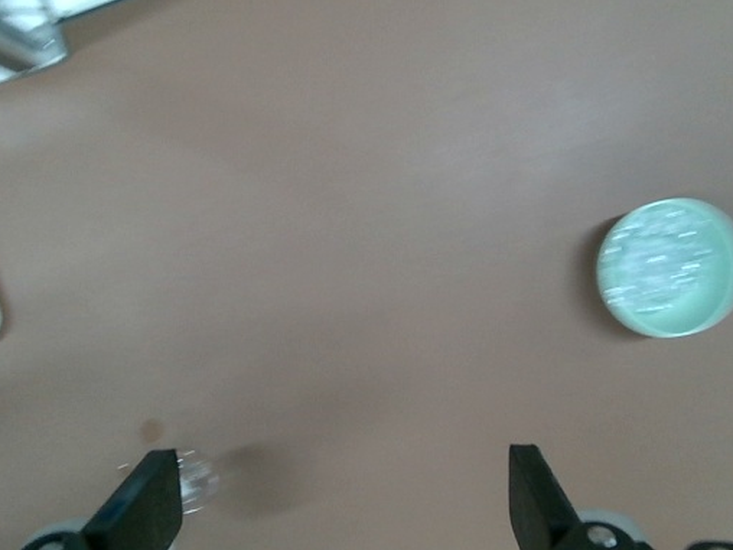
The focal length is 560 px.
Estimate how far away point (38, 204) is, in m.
0.602
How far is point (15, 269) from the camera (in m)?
0.606
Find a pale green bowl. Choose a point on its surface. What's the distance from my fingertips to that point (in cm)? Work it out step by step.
Where the fingertips would meet: at (345, 456), depth: about 16.4 cm
Pale green bowl: at (699, 300), depth: about 56.0 cm
Forward = object depth - fingertip depth = 56.0 - 16.4 = 39.6 cm
Right of the fingertips: about 33.0 cm
Down from the fingertips: about -1.2 cm
Total distance = sqrt(forward^2 + right^2 + down^2) = sqrt(39.6^2 + 33.0^2 + (-1.2)^2) = 51.6 cm
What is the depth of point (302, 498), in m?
0.611
